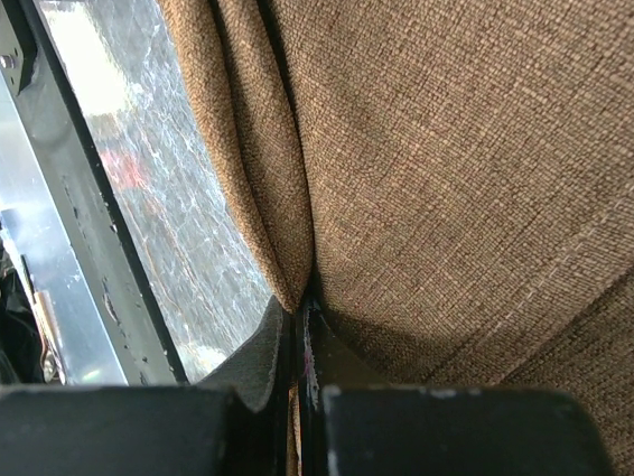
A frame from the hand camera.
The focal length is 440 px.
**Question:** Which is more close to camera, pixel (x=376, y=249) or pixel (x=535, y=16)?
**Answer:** pixel (x=535, y=16)

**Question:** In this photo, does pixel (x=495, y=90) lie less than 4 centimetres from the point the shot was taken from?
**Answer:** no

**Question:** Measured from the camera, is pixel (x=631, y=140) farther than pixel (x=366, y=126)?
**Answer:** no

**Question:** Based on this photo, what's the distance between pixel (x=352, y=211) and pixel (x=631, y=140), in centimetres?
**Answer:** 5.8 centimetres

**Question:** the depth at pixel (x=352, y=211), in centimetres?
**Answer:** 11.2 centimetres

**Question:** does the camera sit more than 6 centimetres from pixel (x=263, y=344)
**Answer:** yes

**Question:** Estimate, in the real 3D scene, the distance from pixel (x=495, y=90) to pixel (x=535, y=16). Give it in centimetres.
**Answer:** 1.3 centimetres

